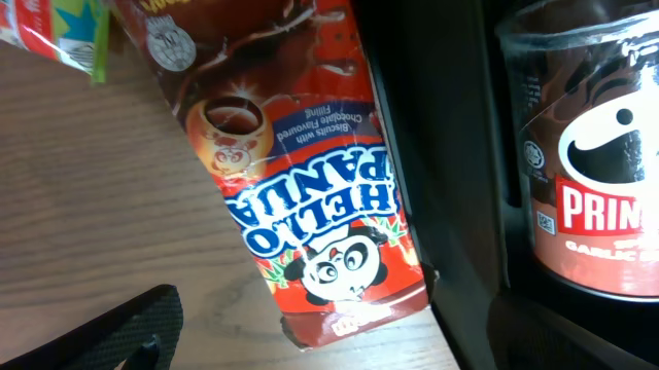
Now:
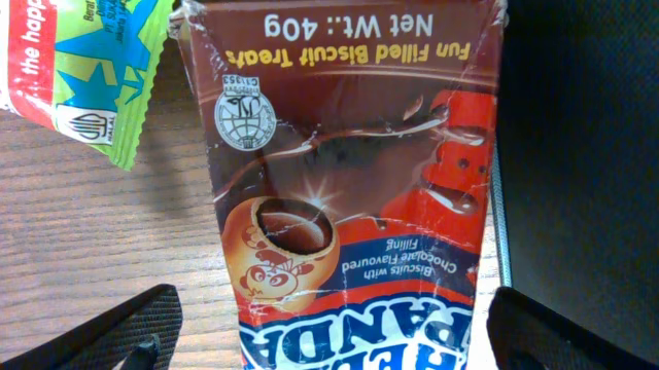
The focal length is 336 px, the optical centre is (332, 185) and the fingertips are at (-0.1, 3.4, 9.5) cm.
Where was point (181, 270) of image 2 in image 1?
[172, 185]
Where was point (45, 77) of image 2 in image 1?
[46, 15]
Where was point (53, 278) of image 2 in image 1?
[64, 198]
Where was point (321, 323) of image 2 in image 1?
[278, 181]
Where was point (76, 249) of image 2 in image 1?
[81, 171]
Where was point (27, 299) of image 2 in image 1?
[43, 218]
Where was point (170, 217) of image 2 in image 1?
[157, 139]
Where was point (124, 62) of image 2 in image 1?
out of view
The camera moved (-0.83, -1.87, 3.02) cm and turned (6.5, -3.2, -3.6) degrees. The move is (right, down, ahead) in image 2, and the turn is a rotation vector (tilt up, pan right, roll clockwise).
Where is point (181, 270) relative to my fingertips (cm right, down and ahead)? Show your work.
Match in image 1: (172, 185)
Lens distortion: small
Without the rotation = (172, 185) rotated by (-6.5, 3.2, 3.6) degrees = (193, 213)
Parallax in y = 213 - 270 = -57 px
Pixels from centre = 213 - 185 = 28 px
Depth = (focal length × move down - pixels from centre × move ahead) / parallax = (336 × (-1.87) - 28 × 3.02) / (-57) = (-628.32 - 84.56) / (-57) = -712.88 / (-57) = 12.5 cm
Right of the camera = (x - centre x) × depth / focal length = (181 - 332) × 12.5 / 336 = -5.6 cm
Down from the camera = (y - centre y) × depth / focal length = (270 - 185) × 12.5 / 336 = 3.2 cm
From the fingertips = (right, down, depth) - fingertips = (-5.6, 3.2, 12.5) - (-0.1, 3.4, 9.5) = (-5.5, -0.2, 3.0) cm
Between the fingers? no
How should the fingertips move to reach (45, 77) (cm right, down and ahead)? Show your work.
Match in image 1: (46, 15)
Lens distortion: small
Without the rotation = (46, 15) rotated by (-6.5, 3.2, 3.6) degrees = (99, 51)
Parallax in x = 99 - 45 = 54 px
Pixels from centre = 99 - 332 = -233 px
Depth = (focal length × move right - pixels from centre × move ahead) / parallax = (336 × (-0.83) - (-233) × 3.02) / 54 = (-278.88 - (-703.66)) / 54 = 424.78 / 54 = 7.9 cm
Right of the camera = (x - centre x) × depth / focal length = (45 - 332) × 7.9 / 336 = -6.7 cm
Down from the camera = (y - centre y) × depth / focal length = (77 - 185) × 7.9 / 336 = -2.5 cm
From the fingertips = (right, down, depth) - fingertips = (-6.7, -2.5, 7.9) - (-0.1, 3.4, 9.5) = (-6.6, -5.9, -1.6) cm
Between the fingers? no
